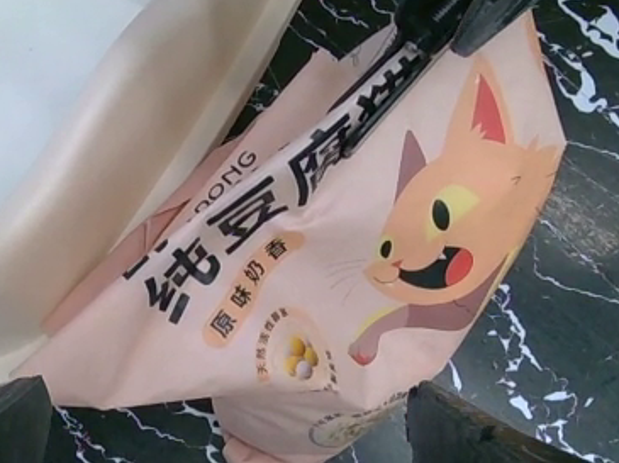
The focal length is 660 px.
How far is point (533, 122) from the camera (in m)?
0.26
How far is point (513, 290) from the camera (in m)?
0.37
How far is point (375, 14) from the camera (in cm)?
40.6
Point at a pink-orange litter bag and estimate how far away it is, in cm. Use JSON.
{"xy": [299, 287], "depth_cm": 25.3}
